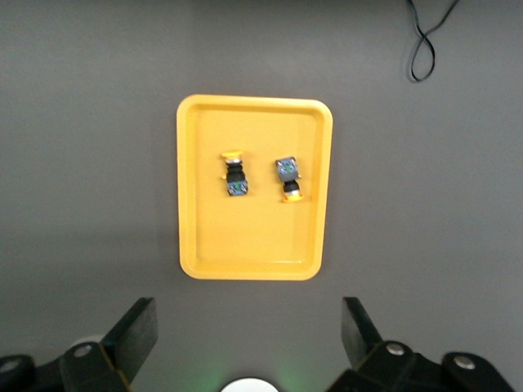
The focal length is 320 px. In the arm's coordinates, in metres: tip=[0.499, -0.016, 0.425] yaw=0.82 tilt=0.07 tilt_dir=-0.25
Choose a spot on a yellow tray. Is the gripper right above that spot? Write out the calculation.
Yellow tray: pixel (253, 236)
Spot straight below the gripper: (247, 189)
Offset right in the image ≈ 0.010 m
Offset up in the image ≈ -0.096 m
Image right, in the arm's axes = (cos(yaw), sin(yaw)) = (cos(0.82), sin(0.82)) = (0.682, 0.731)
Image up, in the arm's axes = (-sin(yaw), cos(yaw)) = (-0.731, 0.682)
Move = offset right * image right + offset up * image up = 0.010 * (0.682, 0.731) + (-0.096) * (-0.731, 0.682) = (0.077, -0.058) m
New position = tip + move = (0.499, -0.016) + (0.077, -0.058) = (0.576, -0.074) m
Distance to move = sqrt(0.077^2 + (-0.058)^2) = 0.096 m
Lined up (within 0.02 m)? 0.096 >= 0.02, so no
